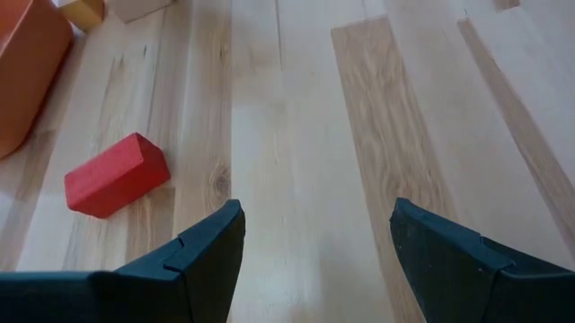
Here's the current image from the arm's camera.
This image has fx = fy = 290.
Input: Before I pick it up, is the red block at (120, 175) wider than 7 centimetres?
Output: no
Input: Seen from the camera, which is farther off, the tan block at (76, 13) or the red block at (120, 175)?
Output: the tan block
